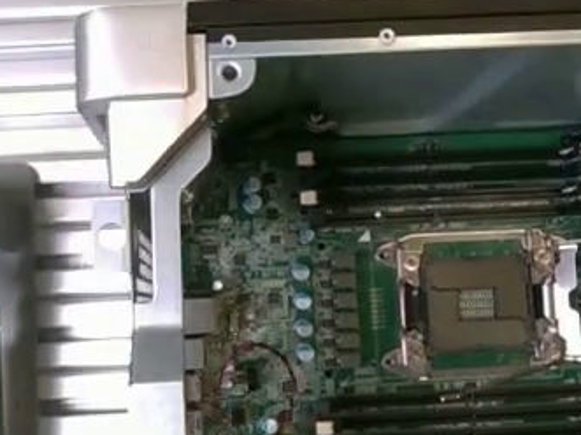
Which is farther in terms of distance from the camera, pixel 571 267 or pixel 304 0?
pixel 571 267

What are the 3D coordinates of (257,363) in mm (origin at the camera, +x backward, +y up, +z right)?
(-355, -76, -18)

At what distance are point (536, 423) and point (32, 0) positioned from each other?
0.358 m

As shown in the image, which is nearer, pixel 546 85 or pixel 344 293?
pixel 546 85

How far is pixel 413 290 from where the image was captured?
36.8 cm

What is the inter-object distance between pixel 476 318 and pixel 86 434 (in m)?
0.216

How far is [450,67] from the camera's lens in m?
0.258

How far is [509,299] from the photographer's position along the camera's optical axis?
37.3 cm

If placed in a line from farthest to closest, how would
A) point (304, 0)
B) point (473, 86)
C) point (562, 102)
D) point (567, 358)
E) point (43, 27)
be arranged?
point (43, 27), point (567, 358), point (562, 102), point (473, 86), point (304, 0)

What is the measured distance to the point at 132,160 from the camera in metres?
0.215

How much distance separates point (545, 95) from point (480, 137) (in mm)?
58

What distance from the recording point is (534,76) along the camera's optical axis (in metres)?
0.297

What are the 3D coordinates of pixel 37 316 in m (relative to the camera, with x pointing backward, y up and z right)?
(-0.364, -0.054, -0.139)

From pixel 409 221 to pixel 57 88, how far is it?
208 mm

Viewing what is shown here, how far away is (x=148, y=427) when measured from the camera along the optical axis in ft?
0.657

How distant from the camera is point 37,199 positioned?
37.2 cm

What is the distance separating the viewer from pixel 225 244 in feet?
1.189

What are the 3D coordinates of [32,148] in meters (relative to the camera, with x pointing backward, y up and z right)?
(-0.376, 0.039, -0.144)

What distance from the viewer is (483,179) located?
1.248 feet

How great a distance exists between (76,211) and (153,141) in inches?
6.94

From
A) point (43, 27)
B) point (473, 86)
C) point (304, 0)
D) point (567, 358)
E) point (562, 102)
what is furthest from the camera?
point (43, 27)

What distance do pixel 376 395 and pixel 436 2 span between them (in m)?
0.205
